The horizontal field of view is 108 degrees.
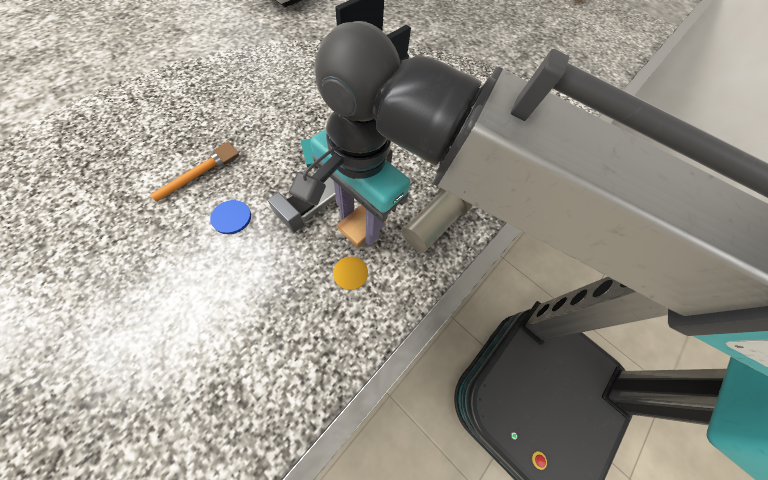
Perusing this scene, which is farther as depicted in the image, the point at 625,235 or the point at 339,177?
the point at 339,177

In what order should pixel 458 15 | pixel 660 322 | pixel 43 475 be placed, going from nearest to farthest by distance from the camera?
pixel 43 475 → pixel 458 15 → pixel 660 322

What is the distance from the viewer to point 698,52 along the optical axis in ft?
4.109

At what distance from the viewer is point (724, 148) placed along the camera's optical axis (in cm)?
16.6

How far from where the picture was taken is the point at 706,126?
4.538ft

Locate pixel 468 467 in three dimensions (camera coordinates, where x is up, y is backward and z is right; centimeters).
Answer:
(-89.7, -111.6, 33.3)

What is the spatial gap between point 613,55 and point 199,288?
122.3 centimetres

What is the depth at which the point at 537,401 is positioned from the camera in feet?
3.252

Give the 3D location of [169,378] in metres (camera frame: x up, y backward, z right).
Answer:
(-0.197, -0.403, -0.305)

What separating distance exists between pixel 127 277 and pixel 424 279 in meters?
0.488

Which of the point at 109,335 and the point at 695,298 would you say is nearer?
the point at 695,298

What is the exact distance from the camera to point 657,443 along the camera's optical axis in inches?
47.18

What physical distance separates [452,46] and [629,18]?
66.5 cm

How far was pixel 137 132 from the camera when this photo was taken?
0.589m

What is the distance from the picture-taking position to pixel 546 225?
0.233 m

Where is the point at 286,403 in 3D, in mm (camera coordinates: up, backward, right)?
(-231, -399, -138)

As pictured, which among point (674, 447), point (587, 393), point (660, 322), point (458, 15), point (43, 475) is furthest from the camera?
point (660, 322)

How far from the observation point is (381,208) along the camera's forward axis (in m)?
0.326

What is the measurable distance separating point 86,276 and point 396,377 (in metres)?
0.519

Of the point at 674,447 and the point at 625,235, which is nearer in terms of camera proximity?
the point at 625,235

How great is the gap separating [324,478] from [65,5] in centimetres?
168.3

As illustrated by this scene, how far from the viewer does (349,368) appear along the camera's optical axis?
425 millimetres

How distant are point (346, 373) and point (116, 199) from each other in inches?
20.57
